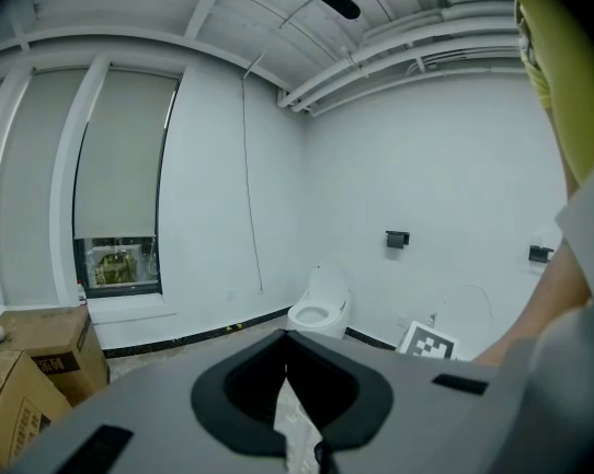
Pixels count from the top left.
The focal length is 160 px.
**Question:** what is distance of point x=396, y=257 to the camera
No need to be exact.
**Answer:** 1.3 m

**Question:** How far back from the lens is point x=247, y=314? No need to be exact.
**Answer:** 1.5 m

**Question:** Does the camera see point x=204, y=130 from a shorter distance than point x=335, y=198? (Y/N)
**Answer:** Y

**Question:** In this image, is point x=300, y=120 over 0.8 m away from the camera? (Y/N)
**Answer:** Y

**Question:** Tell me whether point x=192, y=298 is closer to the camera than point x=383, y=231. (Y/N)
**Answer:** Y

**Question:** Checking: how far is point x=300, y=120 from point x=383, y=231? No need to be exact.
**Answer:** 1.7 m

